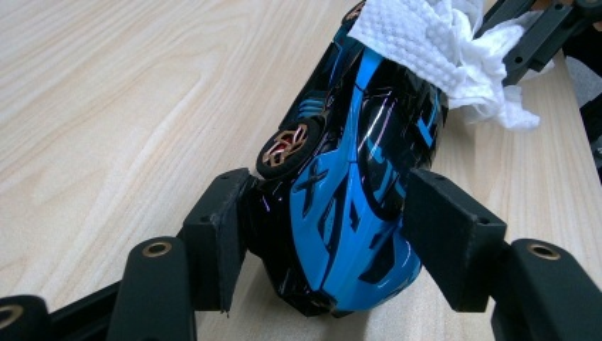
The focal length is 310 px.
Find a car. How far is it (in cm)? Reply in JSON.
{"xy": [357, 135], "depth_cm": 8.4}
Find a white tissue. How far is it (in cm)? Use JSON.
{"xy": [419, 31], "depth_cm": 9.8}
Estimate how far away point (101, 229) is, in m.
0.119
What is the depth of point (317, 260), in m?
0.080
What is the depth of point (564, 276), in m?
0.056
